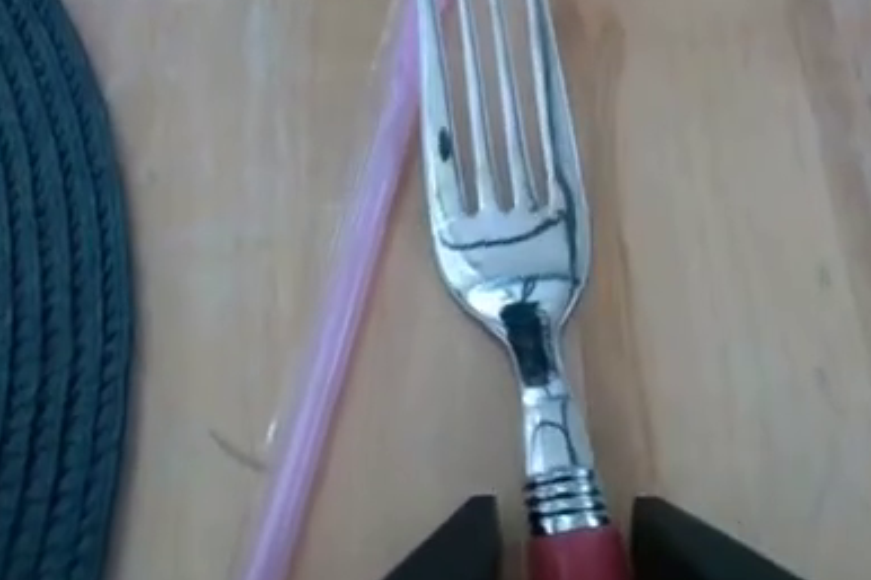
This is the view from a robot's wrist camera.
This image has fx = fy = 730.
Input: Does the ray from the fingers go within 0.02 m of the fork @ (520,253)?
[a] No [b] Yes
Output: [a] No
